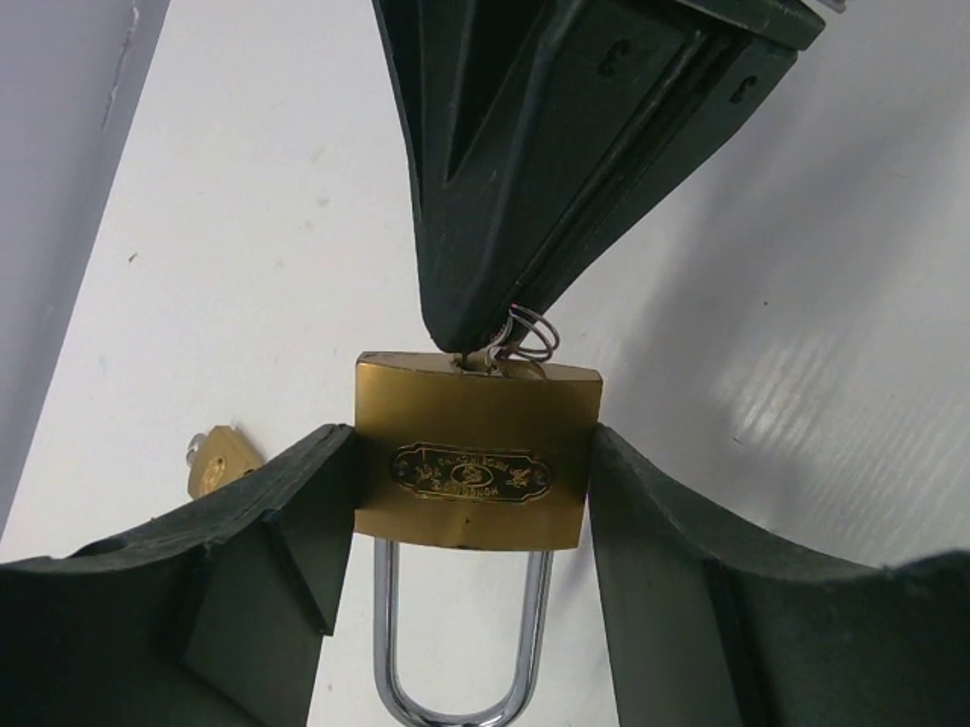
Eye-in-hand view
the rectangular brass padlock at (473, 455) - width: 0.051m
